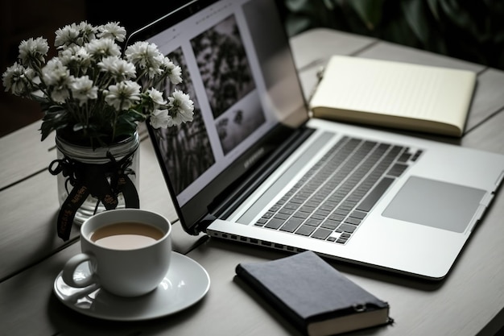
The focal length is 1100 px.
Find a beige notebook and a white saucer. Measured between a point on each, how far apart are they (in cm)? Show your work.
Beige notebook: pixel (394, 94), depth: about 151.9 cm
White saucer: pixel (144, 305), depth: about 108.2 cm
Offset in the image plane: about 38.2 cm
Depth offset = 151.9 - 108.2 = 43.7 cm
Distance = sqrt(offset in the image plane^2 + depth offset^2) = sqrt(38.2^2 + 43.7^2) = 58.0 cm
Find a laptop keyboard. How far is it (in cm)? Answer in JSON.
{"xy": [339, 190], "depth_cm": 130.1}
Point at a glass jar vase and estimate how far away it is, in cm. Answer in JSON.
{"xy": [94, 180], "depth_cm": 114.5}
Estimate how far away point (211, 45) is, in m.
1.302
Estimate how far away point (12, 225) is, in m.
1.230
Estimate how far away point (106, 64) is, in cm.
107.6
